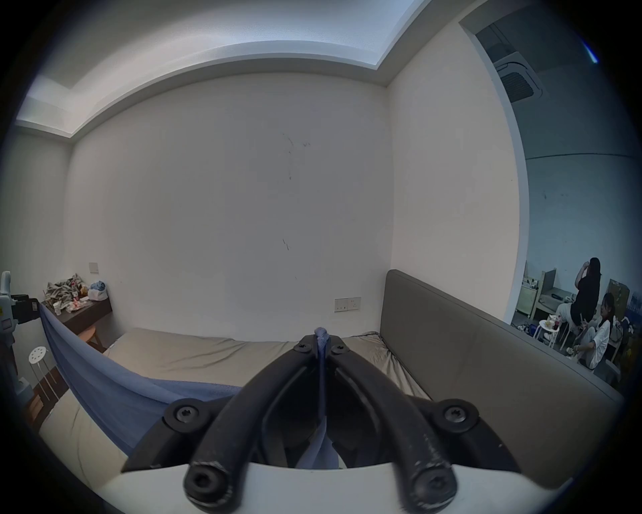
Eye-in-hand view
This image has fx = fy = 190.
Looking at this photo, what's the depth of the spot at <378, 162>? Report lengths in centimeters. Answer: 111.4 centimeters
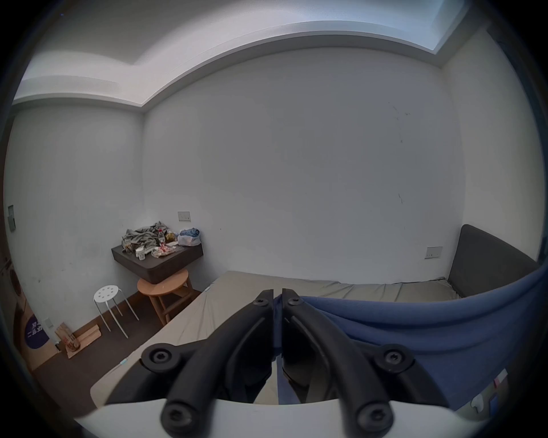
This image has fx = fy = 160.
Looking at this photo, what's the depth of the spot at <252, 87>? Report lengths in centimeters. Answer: 100.5 centimeters
